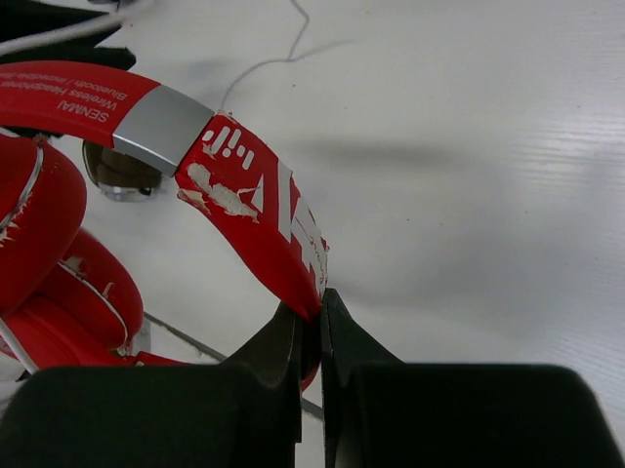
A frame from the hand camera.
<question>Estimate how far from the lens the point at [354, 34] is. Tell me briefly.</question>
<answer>About 35.3 cm from the camera.</answer>
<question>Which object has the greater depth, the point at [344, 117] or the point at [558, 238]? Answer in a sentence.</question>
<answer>The farther one is the point at [344, 117].</answer>
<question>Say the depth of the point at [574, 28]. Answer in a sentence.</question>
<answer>It's 25.9 cm away.</answer>
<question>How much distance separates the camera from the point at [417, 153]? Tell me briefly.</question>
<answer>Looks like 33.5 cm.</answer>
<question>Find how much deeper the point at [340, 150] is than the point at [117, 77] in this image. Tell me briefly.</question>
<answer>By about 29.2 cm.</answer>
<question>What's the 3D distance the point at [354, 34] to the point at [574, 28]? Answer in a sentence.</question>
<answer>That's roughly 17.6 cm.</answer>
